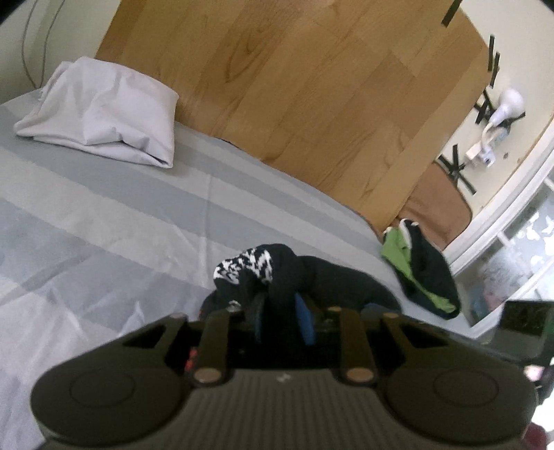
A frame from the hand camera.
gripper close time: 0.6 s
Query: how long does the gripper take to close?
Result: 0.6 s
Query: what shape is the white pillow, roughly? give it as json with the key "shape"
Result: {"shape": "rectangular"}
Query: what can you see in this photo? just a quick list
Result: bed, pillow, wooden headboard, dark fabric, black gripper
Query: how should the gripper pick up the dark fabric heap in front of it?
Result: pinch a raised fold firmly and lift slowly so it doesn't drag the sheet along.
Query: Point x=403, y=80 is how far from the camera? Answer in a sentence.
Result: It's 16.3 inches away.
